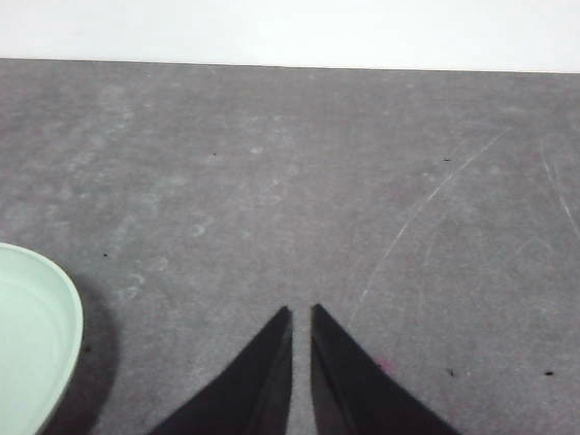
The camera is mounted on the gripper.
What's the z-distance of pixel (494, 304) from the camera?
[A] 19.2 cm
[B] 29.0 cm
[B]
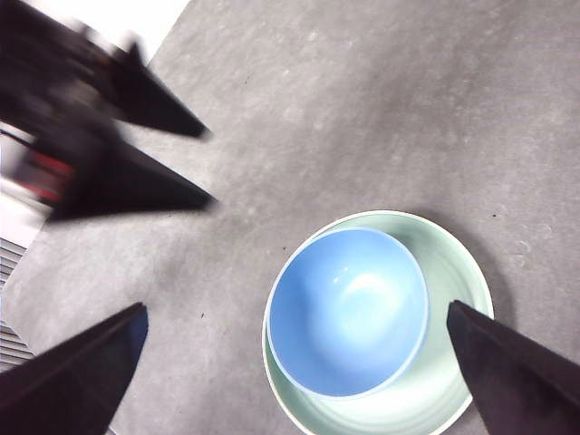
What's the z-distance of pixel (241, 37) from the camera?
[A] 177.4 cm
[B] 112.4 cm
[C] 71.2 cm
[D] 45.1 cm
[C]
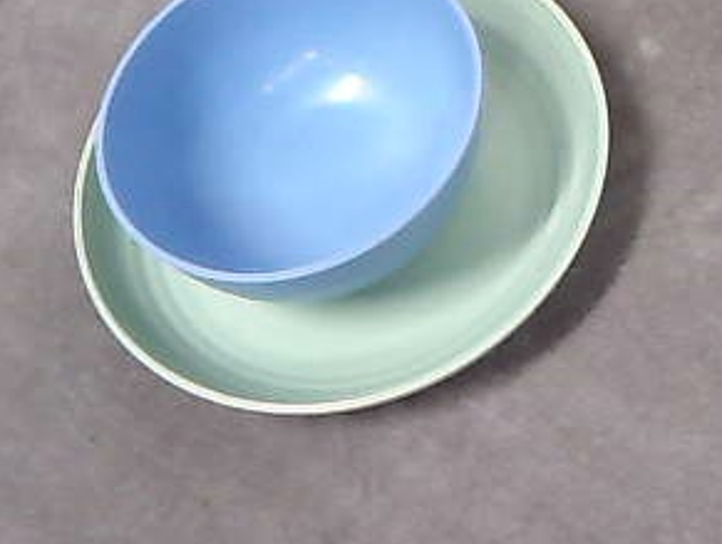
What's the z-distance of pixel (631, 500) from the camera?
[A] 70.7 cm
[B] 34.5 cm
[B]
